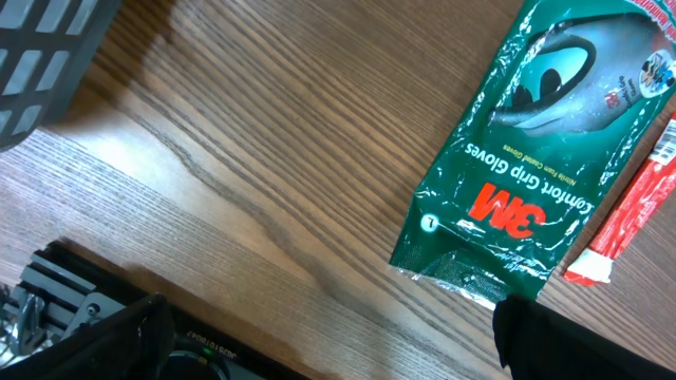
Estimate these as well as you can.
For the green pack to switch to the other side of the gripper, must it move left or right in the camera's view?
left

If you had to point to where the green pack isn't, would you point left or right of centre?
left

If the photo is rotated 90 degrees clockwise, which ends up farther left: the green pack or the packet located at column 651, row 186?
the packet

